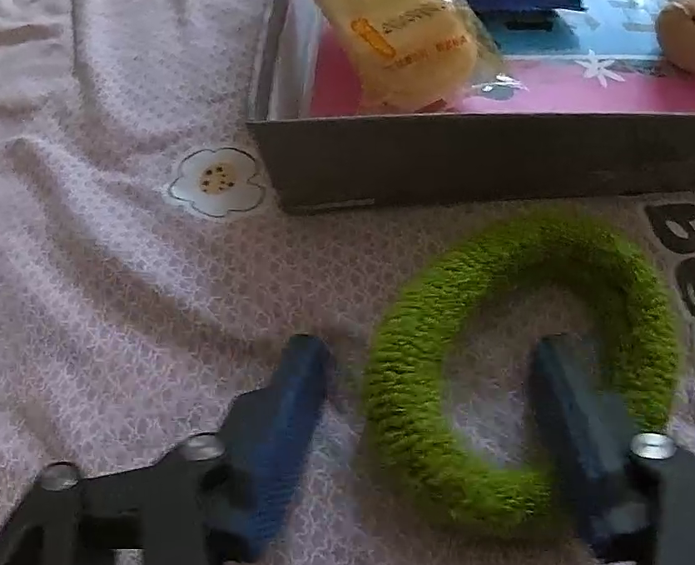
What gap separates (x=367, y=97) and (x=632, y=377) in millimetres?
105

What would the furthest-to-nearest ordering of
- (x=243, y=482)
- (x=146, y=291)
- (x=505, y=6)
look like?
(x=505, y=6) → (x=146, y=291) → (x=243, y=482)

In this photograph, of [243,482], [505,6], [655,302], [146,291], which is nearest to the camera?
[243,482]

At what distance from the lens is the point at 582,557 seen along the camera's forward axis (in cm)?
9.2

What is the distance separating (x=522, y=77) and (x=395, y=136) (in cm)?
7.0

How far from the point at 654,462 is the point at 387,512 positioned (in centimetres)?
5.7

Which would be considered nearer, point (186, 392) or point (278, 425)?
point (278, 425)

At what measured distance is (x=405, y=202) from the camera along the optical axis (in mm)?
144

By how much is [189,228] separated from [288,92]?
52 millimetres

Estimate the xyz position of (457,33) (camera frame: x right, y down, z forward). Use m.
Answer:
(0.030, -0.072, 0.135)

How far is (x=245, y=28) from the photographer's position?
193 millimetres

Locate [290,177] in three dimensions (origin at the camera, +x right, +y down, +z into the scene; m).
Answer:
(-0.016, -0.028, 0.139)

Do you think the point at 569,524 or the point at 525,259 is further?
the point at 525,259

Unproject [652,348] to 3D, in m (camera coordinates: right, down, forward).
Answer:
(0.068, 0.017, 0.101)

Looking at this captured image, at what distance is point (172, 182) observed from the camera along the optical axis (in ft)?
0.52

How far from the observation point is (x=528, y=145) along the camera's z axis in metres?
0.12

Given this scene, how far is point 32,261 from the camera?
5.69 inches

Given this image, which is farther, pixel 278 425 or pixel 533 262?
pixel 533 262

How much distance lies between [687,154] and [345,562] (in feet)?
0.46

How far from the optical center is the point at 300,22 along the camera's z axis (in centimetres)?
16.9

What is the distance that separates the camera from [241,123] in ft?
0.56

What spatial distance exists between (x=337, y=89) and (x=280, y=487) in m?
0.12

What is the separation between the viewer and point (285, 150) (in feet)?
0.43
